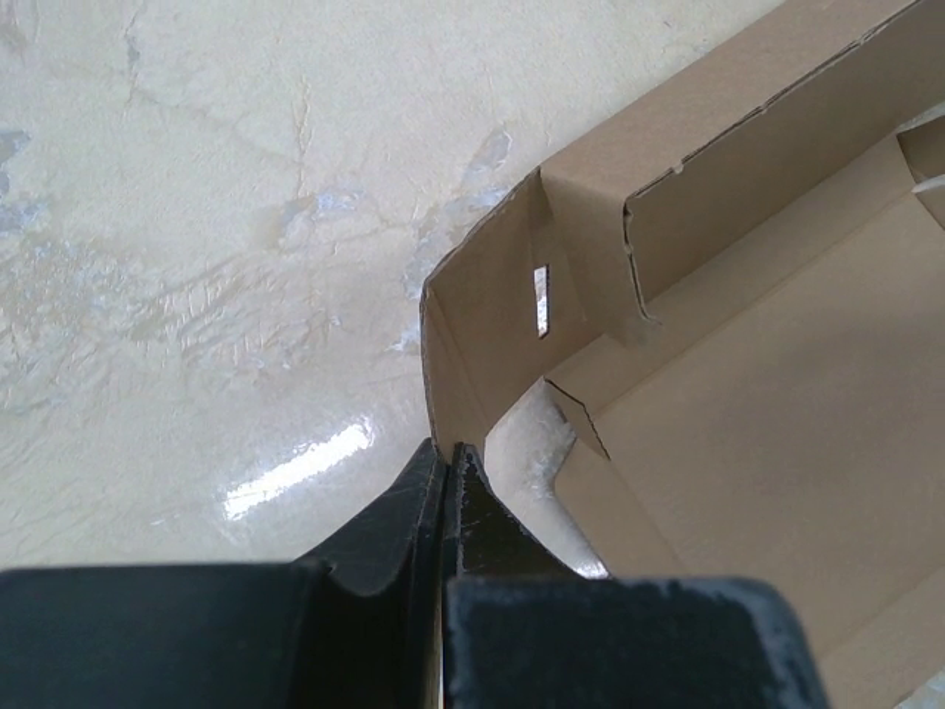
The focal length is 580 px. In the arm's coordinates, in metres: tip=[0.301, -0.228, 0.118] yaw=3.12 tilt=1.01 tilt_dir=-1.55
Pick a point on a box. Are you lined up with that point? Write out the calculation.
Box: pixel (733, 244)
Where the gripper would land if lowered straight down: (475, 454)
Gap right in the image ≈ 0.115 m
Gap up in the image ≈ 0.093 m
Image right, in the arm's axes = (cos(yaw), sin(yaw)) = (cos(3.12), sin(3.12)) = (-1.000, 0.022)
Image up, in the arm's axes = (-sin(yaw), cos(yaw)) = (-0.022, -1.000)
Move = gap right * image right + gap up * image up = 0.115 * (-1.000, 0.022) + 0.093 * (-0.022, -1.000) = (-0.117, -0.090) m
Goal = tip + move = (0.301, -0.228) + (-0.117, -0.090) = (0.184, -0.318) m
Distance to move = sqrt((-0.117)^2 + (-0.090)^2) = 0.148 m
Lined up (within 0.02 m)? 0.148 >= 0.02, so no
